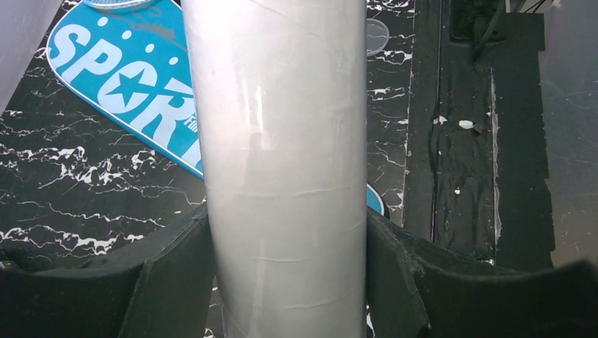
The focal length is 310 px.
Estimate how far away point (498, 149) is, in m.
0.365
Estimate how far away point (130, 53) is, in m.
0.526
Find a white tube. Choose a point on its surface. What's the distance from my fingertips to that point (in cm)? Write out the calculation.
Where the fingertips would meet: pixel (288, 208), depth ≈ 14.9 cm
White tube: pixel (277, 49), depth ≈ 8.6 cm
Ahead = object depth - fingertip depth = 8.6 - 14.9 = -6.3 cm
Right of the fingertips ≈ -0.2 cm
Down from the fingertips ≈ -5.2 cm
Straight-line distance = √(ahead² + right² + down²) = √((-6.3)² + (-0.2)² + (-5.2)²) = 8.2 cm
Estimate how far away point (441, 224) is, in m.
0.354
